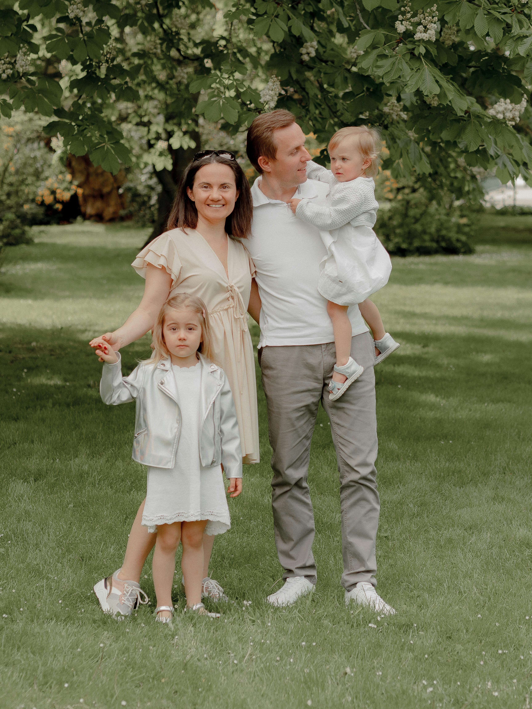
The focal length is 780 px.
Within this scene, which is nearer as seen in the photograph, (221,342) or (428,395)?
(221,342)

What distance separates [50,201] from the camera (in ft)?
65.3

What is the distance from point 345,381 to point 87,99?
4.17 metres

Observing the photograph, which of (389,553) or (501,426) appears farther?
(501,426)

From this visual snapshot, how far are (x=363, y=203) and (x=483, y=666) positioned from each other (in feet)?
6.23

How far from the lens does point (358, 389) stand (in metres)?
3.46

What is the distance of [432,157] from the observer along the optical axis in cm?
744

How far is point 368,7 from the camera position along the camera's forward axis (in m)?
4.82

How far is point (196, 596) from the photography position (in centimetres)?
338

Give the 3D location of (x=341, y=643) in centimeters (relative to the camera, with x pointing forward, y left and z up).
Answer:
(315, -30, -116)

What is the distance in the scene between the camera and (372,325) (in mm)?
3695

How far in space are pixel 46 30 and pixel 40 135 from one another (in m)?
14.6

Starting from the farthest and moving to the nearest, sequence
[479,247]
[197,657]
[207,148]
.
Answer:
[479,247], [207,148], [197,657]

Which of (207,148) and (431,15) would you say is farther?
(207,148)

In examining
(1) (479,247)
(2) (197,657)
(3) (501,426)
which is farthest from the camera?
(1) (479,247)

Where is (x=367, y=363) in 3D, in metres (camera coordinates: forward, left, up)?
(3.49, -0.45, -0.04)

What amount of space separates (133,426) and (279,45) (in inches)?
129

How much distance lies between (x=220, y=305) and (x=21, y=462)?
2.70m

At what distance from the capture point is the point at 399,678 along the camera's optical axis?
2.91 m

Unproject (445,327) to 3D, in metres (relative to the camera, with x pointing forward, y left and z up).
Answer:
(11.80, -2.71, 0.41)

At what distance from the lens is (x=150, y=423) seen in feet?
10.5

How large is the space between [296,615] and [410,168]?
3.90m

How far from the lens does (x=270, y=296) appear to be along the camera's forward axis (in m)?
3.46
